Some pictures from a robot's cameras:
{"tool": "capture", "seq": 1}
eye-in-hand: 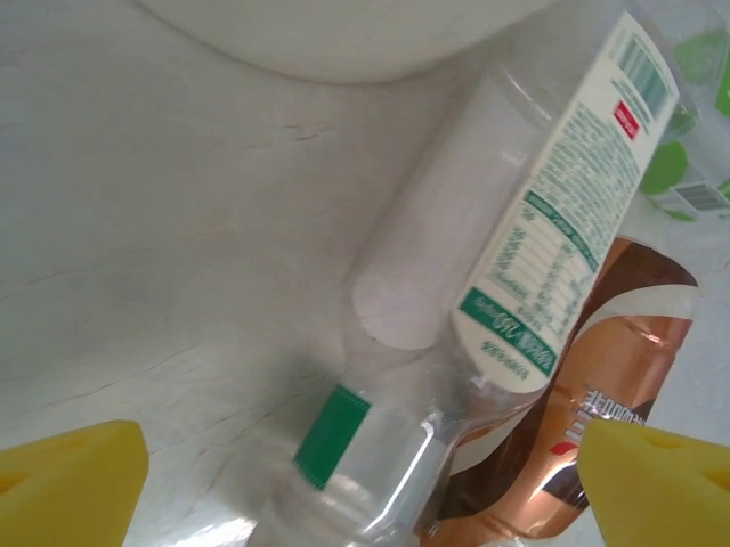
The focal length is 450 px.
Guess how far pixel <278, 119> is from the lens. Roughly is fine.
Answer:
Depth: 154 mm.
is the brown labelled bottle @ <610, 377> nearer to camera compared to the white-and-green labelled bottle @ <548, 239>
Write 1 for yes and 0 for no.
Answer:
0
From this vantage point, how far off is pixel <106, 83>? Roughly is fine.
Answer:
Estimated at 130 mm.
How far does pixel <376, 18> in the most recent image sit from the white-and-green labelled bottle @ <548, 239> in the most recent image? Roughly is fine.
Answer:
That's roughly 74 mm.
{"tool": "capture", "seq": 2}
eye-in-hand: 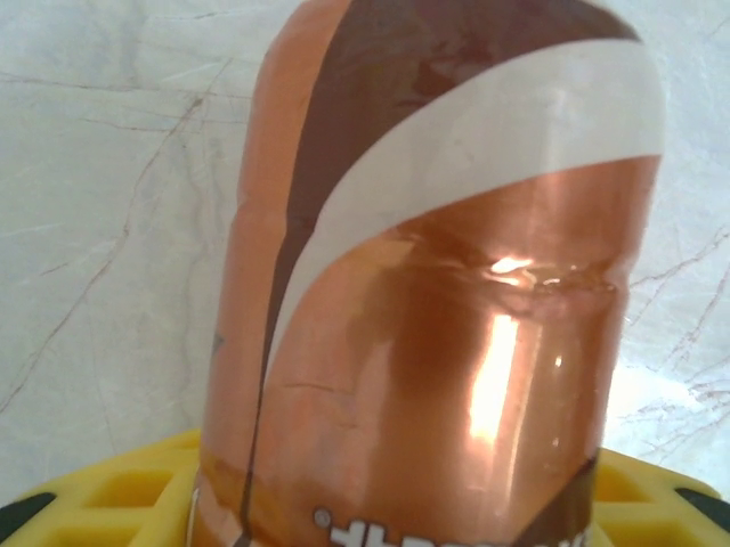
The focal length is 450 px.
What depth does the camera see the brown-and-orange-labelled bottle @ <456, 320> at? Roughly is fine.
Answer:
Around 52 mm.
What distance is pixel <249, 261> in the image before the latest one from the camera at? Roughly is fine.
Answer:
148 mm or so.
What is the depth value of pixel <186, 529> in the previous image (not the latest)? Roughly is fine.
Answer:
Its depth is about 137 mm.
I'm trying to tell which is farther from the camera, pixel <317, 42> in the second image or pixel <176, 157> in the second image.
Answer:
It would be pixel <176, 157> in the second image.
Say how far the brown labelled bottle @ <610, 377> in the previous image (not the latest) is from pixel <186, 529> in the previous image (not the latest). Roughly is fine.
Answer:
Approximately 144 mm.
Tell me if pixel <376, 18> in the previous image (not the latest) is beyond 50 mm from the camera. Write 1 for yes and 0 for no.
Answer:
1
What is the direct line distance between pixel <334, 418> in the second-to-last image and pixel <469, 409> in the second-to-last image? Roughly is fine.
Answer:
Just about 37 mm.
